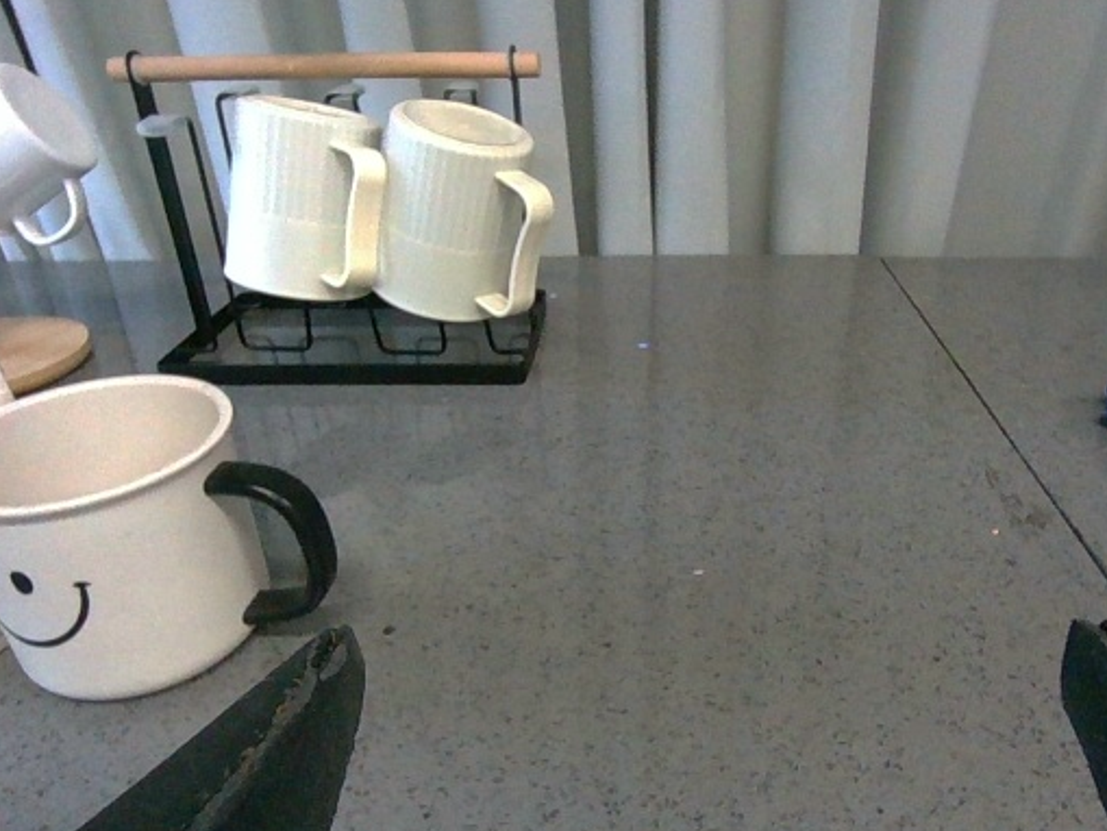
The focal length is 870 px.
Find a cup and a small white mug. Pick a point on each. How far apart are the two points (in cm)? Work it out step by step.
Cup: pixel (101, 536), depth: about 26.7 cm
Small white mug: pixel (1, 146), depth: about 47.7 cm
Offset across the image: about 26.7 cm
Depth offset = 47.7 - 26.7 = 21.0 cm
Total distance = sqrt(offset across the image^2 + depth offset^2) = sqrt(26.7^2 + 21.0^2) = 34.0 cm
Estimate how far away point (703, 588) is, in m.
0.358
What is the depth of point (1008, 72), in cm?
68.9
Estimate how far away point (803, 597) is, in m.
0.353
